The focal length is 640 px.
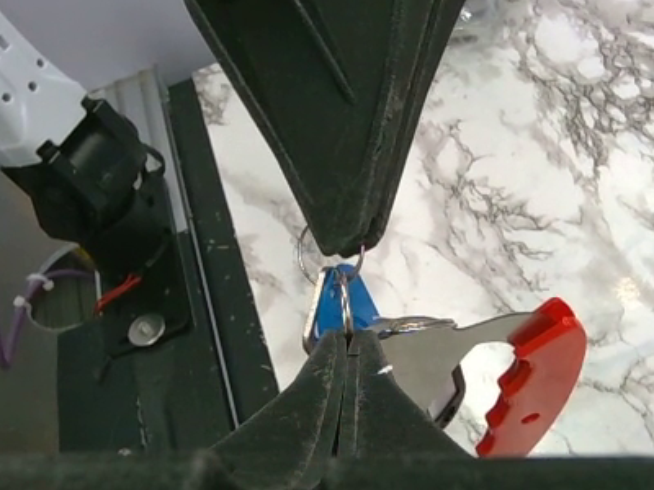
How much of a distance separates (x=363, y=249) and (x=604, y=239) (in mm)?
352

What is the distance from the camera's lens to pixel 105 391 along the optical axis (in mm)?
491

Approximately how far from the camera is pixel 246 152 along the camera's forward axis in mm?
628

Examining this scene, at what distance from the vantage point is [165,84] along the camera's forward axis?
0.792 meters

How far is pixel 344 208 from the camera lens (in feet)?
0.500

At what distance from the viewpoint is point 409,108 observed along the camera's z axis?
15.2cm

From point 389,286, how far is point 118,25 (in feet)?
1.512

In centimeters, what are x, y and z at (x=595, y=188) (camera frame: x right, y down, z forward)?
(20.8, -4.4, 48.2)

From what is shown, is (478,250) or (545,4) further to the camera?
(545,4)

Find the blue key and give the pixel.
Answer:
[332, 307]

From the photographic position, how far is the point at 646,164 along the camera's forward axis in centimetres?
48.4

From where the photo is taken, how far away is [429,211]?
1.693 feet

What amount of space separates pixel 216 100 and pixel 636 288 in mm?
466

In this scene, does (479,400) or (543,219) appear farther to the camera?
(543,219)

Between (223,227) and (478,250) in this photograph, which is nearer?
(478,250)

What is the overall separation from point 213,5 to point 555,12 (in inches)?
22.40

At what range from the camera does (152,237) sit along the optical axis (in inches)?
21.26

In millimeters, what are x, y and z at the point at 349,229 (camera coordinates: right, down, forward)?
(5, -4, 152)
